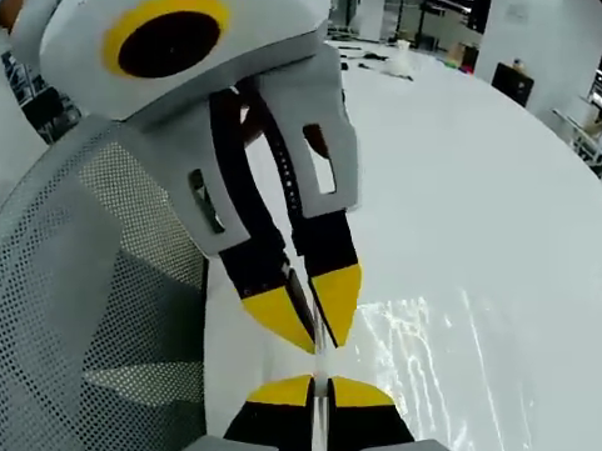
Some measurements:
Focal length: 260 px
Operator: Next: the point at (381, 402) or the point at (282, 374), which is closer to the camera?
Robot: The point at (381, 402)
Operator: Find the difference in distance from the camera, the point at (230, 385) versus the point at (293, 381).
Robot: About 6.9 centimetres
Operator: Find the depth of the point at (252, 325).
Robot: About 19.3 centimetres
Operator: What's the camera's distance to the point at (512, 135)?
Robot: About 50.3 centimetres
